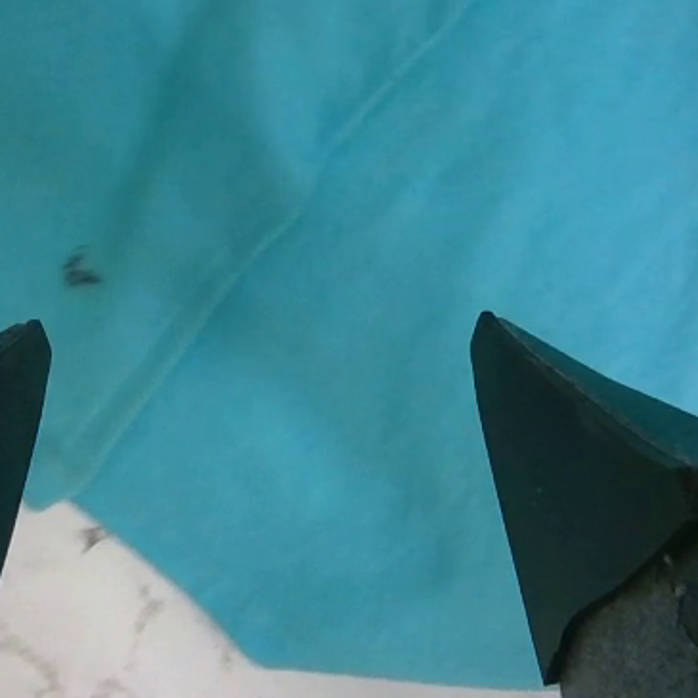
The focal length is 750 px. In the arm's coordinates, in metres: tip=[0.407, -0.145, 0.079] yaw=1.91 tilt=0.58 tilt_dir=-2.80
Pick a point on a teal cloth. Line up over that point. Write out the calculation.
Teal cloth: pixel (297, 75)
Going straight down, the gripper lands at: (257, 241)
Gap right in the picture ≈ 0.011 m
Gap up in the picture ≈ 0.046 m
Picture right, in the arm's axes = (cos(yaw), sin(yaw)) = (cos(1.91), sin(1.91)) = (-0.333, 0.943)
Picture up, in the arm's axes = (-sin(yaw), cos(yaw)) = (-0.943, -0.333)
Move = gap right × picture right + gap up × picture up = 0.011 × (-0.333, 0.943) + 0.046 × (-0.943, -0.333) = (-0.047, -0.005) m
Target = tip + move = (0.407, -0.145) + (-0.047, -0.005) = (0.360, -0.150) m
Length of the move = √((-0.047)² + (-0.005)²) = 0.047 m
Already lined up (within 0.02 m)? 0.047 ≥ 0.02, so no
